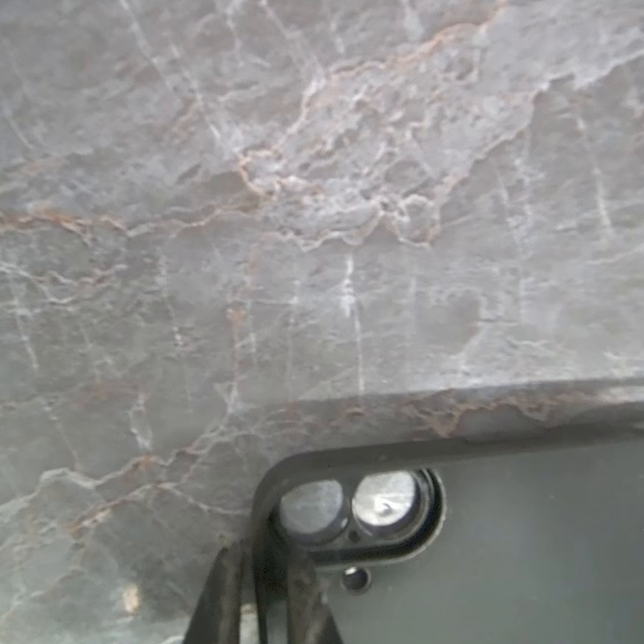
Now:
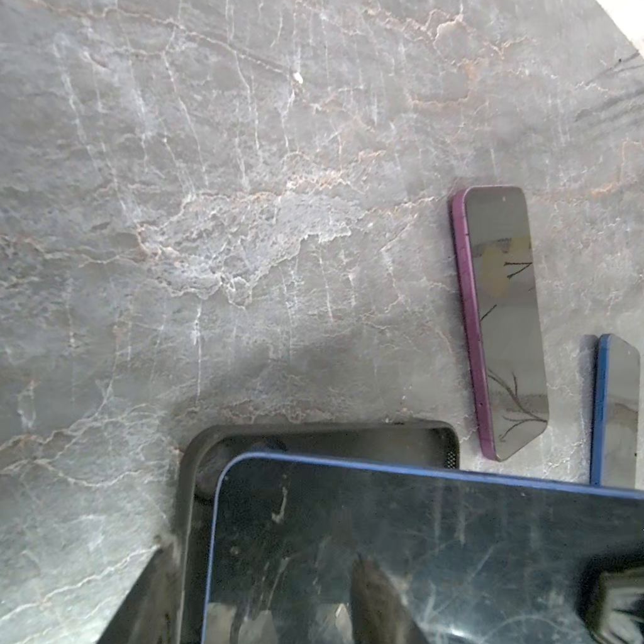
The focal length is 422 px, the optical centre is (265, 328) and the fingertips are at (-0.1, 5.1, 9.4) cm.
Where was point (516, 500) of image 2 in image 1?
out of view
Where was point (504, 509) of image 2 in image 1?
out of view
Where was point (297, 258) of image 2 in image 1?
[528, 133]
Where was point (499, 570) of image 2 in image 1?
out of view
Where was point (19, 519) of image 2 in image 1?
[154, 548]
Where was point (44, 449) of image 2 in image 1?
[168, 471]
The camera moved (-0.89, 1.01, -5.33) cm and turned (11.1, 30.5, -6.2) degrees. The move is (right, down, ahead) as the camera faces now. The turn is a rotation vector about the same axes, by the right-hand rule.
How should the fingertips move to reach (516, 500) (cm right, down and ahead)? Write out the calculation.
In image 1: out of view, so can't triangulate
Depth by eye ≈ 12.4 cm
Right of the camera ≈ 7.4 cm
Down from the camera ≈ 4.7 cm
Offset = (right, down, depth) - fingertips = (7.4, 4.7, 12.4) - (-0.1, 5.1, 9.4) = (7.5, -0.4, 3.0) cm
Between the fingers? no
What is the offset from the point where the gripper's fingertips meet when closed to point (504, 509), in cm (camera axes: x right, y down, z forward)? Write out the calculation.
In image 1: out of view, so can't triangulate
Depth by eye ≈ 12.4 cm
Right of the camera ≈ 7.0 cm
Down from the camera ≈ 5.0 cm
Offset = (right, down, depth) - fingertips = (7.0, 5.0, 12.4) - (-0.1, 5.1, 9.4) = (7.1, -0.1, 3.0) cm
Between the fingers? no
